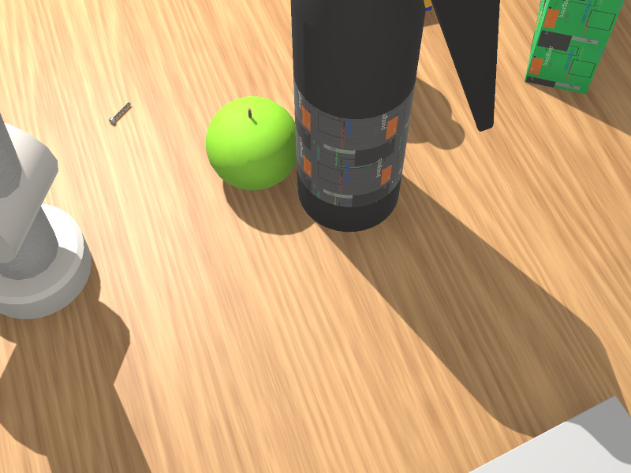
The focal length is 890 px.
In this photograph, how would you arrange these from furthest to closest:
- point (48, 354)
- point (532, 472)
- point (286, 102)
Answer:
point (286, 102), point (48, 354), point (532, 472)

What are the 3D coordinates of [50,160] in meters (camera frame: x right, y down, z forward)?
(-0.189, -0.054, 0.633)

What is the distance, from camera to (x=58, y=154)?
789mm

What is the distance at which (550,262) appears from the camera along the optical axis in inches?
28.85

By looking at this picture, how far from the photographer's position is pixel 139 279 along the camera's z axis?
2.383 ft

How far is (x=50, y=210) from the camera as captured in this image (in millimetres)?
718

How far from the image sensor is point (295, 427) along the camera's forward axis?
66.4cm

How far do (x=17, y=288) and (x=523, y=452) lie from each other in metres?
0.396

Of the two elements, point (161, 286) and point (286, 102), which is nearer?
point (161, 286)

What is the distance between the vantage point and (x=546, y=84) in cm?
82.2

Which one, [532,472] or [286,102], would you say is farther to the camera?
[286,102]

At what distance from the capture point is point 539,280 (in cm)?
72.5

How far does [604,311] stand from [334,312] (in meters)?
0.215

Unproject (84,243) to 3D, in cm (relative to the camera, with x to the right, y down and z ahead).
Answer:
(-18.5, 0.6, 71.2)

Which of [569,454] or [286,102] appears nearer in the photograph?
[569,454]

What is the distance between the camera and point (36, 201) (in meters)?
0.624

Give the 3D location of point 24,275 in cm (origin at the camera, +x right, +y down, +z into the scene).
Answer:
(-22.3, 3.0, 68.3)

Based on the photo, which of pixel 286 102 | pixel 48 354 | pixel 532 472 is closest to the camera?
pixel 532 472

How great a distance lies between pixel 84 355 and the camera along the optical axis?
0.693m

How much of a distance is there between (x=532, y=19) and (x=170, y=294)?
0.442m

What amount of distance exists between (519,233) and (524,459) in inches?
7.87

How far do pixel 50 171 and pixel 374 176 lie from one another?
23.8 cm

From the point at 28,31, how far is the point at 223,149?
28.1cm
